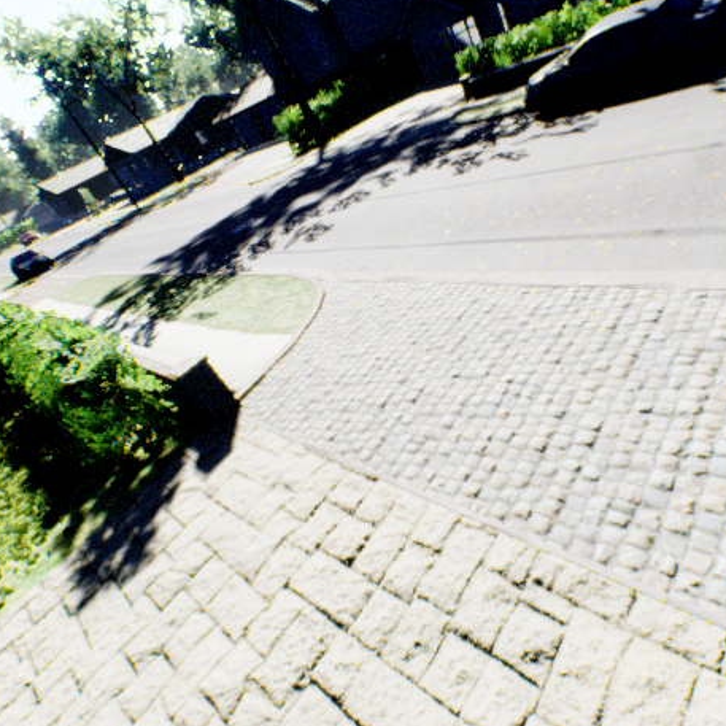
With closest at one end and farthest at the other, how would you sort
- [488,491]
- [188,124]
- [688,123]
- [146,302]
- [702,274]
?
[488,491] → [702,274] → [688,123] → [146,302] → [188,124]

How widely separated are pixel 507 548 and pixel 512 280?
159 inches

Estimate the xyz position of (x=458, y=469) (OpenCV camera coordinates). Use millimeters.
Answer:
(900, 961, 4787)

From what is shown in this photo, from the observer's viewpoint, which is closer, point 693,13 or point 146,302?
point 693,13

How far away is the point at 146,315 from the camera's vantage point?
1424 centimetres

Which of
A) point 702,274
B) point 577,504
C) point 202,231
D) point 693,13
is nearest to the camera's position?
point 577,504

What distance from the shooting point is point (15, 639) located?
6.10m

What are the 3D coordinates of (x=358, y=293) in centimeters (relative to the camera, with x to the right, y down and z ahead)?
(-6, -128, 903)

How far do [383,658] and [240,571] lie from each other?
1.89 meters

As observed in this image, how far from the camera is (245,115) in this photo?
46.7 m

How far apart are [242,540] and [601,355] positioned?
13.4 ft

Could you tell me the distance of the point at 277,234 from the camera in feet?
51.2

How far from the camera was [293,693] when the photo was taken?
400 cm

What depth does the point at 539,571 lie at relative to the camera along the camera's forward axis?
3714 millimetres

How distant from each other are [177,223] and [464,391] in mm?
26129

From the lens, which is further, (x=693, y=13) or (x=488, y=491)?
(x=693, y=13)

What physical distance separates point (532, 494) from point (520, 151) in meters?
9.71

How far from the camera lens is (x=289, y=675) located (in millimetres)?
4118

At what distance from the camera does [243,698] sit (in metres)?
4.18

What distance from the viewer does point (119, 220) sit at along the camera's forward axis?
1830 inches

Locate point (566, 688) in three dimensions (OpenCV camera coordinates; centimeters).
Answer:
(121, 189, 312)

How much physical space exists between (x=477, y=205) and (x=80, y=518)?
27.3 ft

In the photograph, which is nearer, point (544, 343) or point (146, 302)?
point (544, 343)
